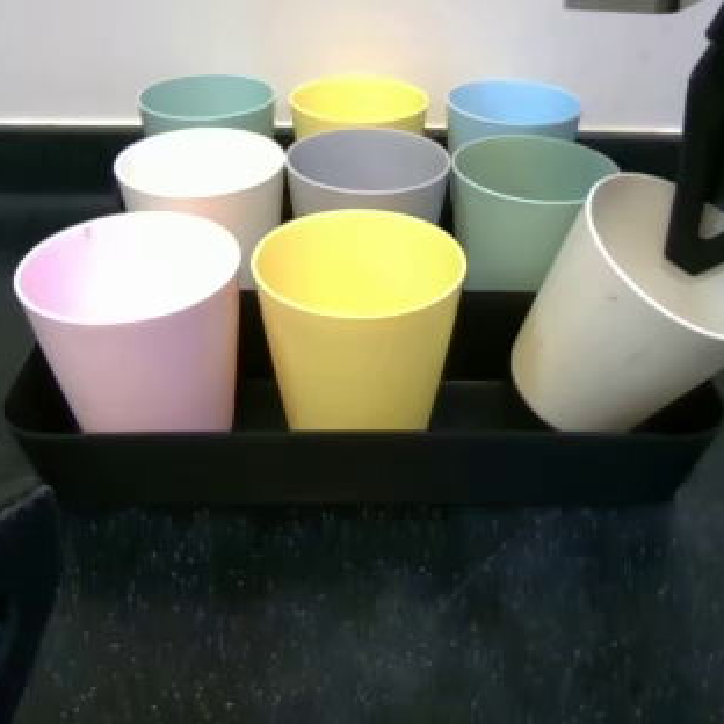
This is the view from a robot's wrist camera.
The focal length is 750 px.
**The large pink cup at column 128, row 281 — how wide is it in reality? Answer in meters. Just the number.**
0.065

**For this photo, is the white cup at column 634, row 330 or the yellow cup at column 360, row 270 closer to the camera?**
white cup

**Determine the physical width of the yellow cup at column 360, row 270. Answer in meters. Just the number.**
0.063

